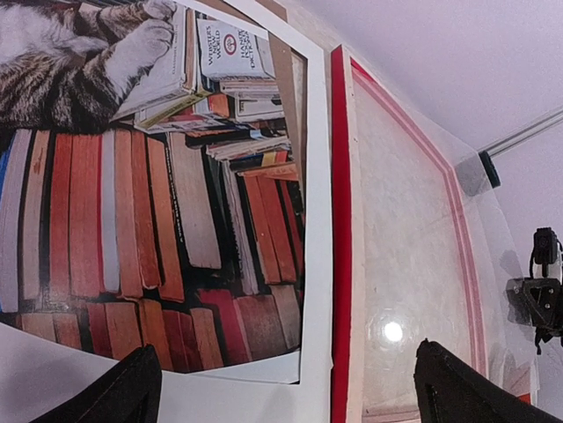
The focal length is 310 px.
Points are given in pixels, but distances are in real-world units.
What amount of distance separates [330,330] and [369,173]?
0.211 m

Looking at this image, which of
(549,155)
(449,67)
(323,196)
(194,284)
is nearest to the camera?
(194,284)

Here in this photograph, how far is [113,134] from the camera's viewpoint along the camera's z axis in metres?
0.105

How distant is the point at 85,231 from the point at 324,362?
110 mm

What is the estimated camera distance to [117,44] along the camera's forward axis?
12.0 cm

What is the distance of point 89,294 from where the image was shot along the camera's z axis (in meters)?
0.080

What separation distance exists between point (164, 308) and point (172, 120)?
0.260 feet

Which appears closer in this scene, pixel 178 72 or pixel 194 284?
pixel 194 284

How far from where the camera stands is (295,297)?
132mm

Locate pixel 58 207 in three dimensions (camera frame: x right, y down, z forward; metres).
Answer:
(-0.072, -0.001, 0.082)

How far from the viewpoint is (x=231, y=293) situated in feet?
0.372

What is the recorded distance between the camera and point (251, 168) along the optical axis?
0.478ft

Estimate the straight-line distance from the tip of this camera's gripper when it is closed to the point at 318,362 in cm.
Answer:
3.7

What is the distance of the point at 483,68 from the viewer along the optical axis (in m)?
0.506

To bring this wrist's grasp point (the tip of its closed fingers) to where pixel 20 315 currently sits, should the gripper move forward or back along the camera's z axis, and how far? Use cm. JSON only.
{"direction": "back", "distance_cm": 3.1}

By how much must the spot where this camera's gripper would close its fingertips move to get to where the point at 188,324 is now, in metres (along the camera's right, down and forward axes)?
(-0.033, -0.012, 0.003)

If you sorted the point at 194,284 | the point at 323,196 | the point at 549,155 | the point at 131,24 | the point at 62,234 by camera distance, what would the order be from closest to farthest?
the point at 62,234 < the point at 194,284 < the point at 131,24 < the point at 323,196 < the point at 549,155

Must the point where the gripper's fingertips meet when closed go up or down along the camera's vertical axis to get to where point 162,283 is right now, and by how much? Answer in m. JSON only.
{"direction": "up", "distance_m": 0.027}

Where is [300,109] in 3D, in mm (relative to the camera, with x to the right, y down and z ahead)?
(15, -88, 261)

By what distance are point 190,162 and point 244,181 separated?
2.7cm

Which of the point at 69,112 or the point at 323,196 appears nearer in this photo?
the point at 69,112

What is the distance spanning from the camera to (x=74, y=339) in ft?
0.234

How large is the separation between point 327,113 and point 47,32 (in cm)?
24.3

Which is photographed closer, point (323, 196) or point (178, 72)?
point (178, 72)

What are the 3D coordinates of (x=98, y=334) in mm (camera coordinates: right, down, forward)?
(-55, 37, 77)

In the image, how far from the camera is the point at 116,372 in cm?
7.3

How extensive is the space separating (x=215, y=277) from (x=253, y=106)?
100 mm
